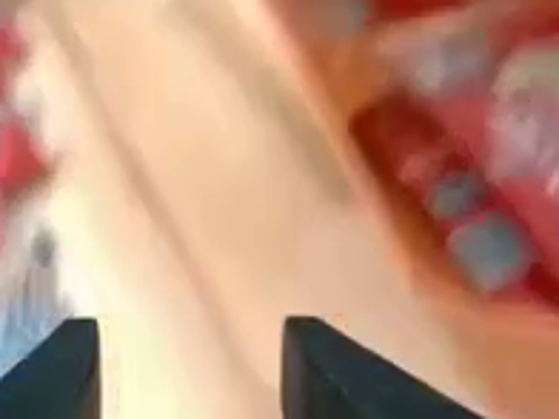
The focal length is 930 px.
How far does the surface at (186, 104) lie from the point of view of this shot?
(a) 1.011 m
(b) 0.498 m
b
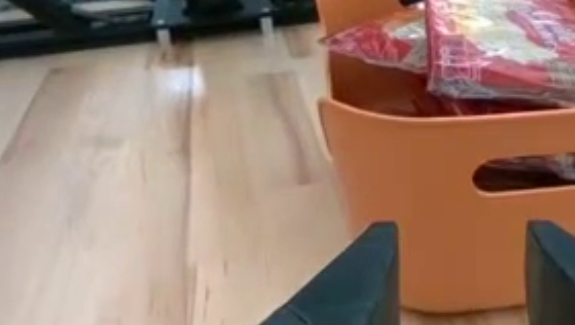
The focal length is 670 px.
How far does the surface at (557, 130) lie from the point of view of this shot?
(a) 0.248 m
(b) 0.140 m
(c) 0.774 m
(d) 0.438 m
a
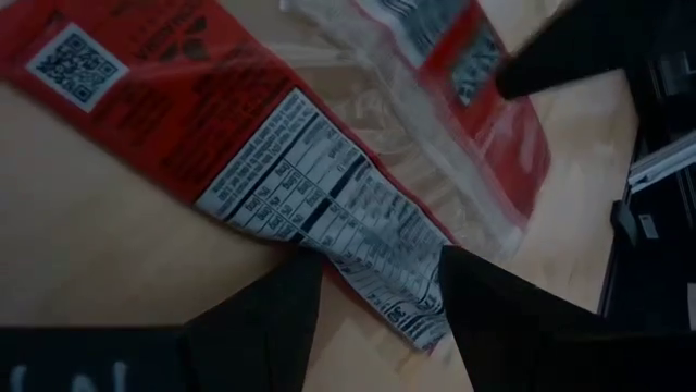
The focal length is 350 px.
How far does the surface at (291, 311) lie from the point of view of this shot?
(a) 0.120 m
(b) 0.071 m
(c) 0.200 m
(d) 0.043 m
b
